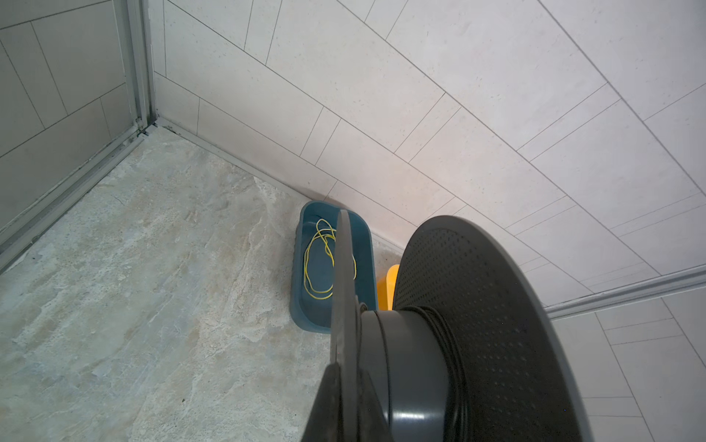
<question>The spot at pixel <587, 341> — depth?
1: 0.70 m
2: 0.13 m
3: 0.23 m
4: 0.40 m</question>
<answer>1: 0.70 m</answer>
<question>Please report the distance between the lens and the spot at pixel <600, 358>.
1: 0.67 m
2: 0.10 m
3: 0.19 m
4: 0.36 m</question>
<answer>1: 0.67 m</answer>
<question>Tell me how far into the scene the spot at pixel <165, 85> sits, measured from the camera.
1: 0.47 m
2: 0.70 m
3: 0.31 m
4: 1.05 m</question>
<answer>1: 0.47 m</answer>
<question>Along the viewing direction, how far away is the spot at pixel <248, 186>?
1: 1.54 m
2: 0.30 m
3: 0.90 m
4: 0.52 m</question>
<answer>4: 0.52 m</answer>
